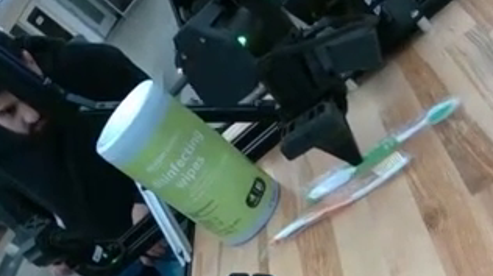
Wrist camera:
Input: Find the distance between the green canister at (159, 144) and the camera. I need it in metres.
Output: Around 0.564 m.
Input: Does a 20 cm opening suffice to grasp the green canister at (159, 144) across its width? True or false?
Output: true
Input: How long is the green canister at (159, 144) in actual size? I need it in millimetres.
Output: 228 mm or so.
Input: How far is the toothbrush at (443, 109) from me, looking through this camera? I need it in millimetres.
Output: Roughly 495 mm from the viewpoint.
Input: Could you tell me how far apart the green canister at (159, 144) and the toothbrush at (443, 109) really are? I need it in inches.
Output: roughly 11.6 in
